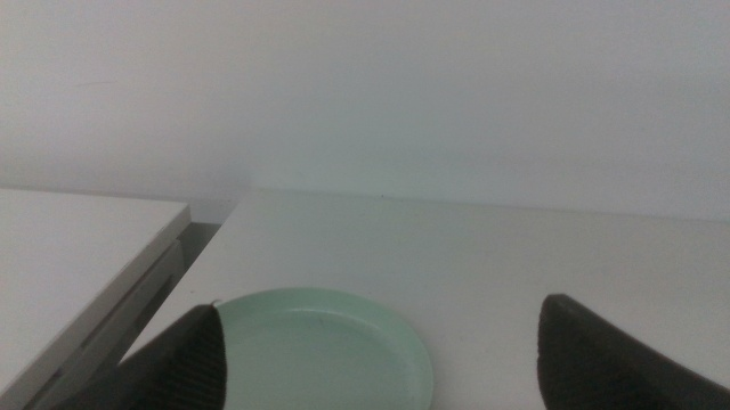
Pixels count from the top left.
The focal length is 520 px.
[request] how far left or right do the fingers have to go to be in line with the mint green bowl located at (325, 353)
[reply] 3.4 centimetres left.
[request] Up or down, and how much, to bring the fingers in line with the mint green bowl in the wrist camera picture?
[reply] 17.6 centimetres down.
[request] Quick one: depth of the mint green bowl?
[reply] 39.7 centimetres.
